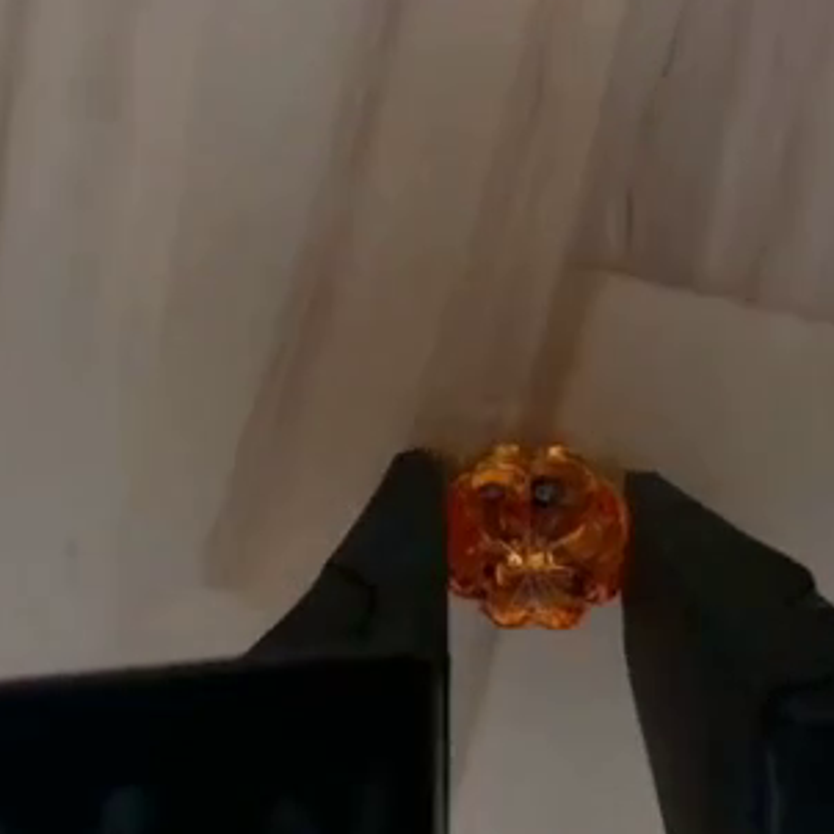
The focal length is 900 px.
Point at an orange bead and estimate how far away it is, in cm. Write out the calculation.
Pixel: (537, 506)
Opposite edges: (538, 448), (538, 622)
Span in pixels = 622 - 448 = 174 px
Physical span ~ 2.0 cm
Distance from the camera = focal length * physical span / span in pixels = 900 * 2.0 / 174 = 10.3 cm
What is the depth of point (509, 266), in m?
0.10
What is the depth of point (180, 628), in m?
0.11
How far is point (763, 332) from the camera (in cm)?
9.9
